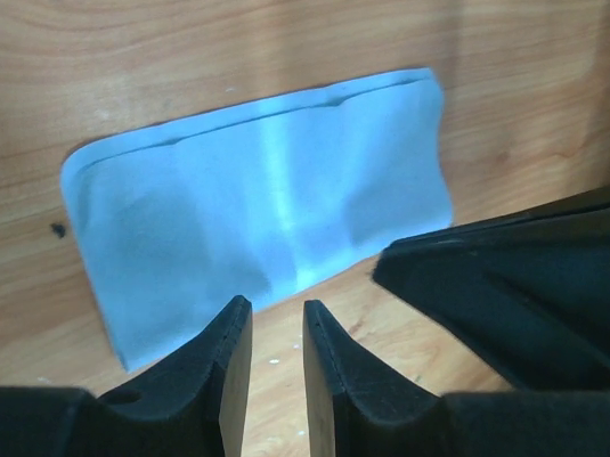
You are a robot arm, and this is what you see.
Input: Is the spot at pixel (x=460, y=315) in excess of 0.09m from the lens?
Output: Yes.
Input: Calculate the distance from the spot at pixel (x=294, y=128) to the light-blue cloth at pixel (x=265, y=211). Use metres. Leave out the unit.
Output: 0.028
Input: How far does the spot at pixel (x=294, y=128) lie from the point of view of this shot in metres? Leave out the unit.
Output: 0.158
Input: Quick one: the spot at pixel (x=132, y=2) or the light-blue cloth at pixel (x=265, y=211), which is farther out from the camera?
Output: light-blue cloth at pixel (x=265, y=211)
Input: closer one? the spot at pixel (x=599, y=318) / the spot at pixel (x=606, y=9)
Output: spot at pixel (x=599, y=318)
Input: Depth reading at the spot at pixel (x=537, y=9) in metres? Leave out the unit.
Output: 0.213
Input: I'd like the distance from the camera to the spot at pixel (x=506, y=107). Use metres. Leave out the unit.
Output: 0.222
